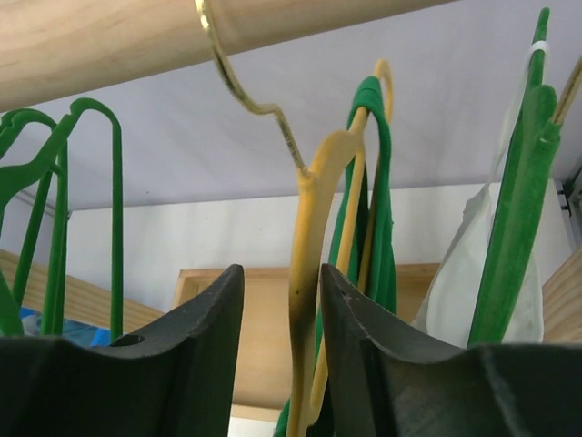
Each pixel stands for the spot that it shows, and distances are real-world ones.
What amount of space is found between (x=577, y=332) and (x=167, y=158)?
26.19 inches

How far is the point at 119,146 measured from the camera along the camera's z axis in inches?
15.47

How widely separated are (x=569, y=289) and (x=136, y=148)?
683 millimetres

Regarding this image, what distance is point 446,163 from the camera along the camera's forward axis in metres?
0.604

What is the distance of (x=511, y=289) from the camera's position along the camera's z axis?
117 millimetres

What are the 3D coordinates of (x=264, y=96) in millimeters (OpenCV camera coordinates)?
(-39, -185, 523)

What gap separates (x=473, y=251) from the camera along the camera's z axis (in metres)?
0.292

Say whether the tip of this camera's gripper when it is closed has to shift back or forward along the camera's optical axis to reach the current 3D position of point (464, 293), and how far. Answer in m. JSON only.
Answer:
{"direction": "forward", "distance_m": 0.155}

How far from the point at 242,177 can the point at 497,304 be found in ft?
2.096

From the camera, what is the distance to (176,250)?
2.557 feet

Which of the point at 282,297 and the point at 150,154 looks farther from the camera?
the point at 150,154

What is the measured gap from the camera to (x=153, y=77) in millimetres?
522

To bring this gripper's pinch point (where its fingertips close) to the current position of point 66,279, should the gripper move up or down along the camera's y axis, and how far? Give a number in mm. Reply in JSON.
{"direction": "down", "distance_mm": 50}

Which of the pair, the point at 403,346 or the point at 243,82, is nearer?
the point at 403,346

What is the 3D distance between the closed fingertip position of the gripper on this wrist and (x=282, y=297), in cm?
50.9

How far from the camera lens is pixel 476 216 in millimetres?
286

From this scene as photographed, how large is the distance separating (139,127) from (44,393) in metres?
0.667

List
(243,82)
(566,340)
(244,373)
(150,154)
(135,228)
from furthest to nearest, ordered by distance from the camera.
1. (135,228)
2. (150,154)
3. (244,373)
4. (243,82)
5. (566,340)

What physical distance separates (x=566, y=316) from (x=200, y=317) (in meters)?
0.298

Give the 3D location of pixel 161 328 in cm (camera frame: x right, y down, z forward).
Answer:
(-3.0, 2.5, 8.2)

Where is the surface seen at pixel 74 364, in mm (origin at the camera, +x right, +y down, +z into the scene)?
(-22, 15, 36)

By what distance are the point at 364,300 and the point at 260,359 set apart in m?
0.552

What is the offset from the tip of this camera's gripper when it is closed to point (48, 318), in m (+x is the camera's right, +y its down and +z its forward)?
(-0.160, 0.045, 0.089)

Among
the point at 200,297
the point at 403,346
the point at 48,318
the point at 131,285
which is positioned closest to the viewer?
the point at 403,346

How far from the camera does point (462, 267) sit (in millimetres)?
299

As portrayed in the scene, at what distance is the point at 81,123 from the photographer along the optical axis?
2.071 feet

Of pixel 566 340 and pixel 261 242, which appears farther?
pixel 261 242
